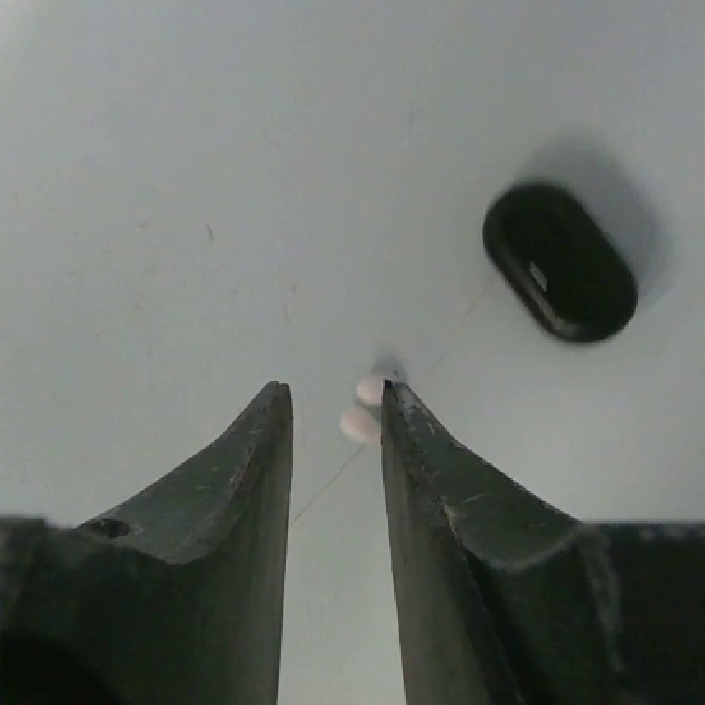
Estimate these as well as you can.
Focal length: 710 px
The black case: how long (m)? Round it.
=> 0.06
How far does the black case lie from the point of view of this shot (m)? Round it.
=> 0.25
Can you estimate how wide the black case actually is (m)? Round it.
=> 0.04
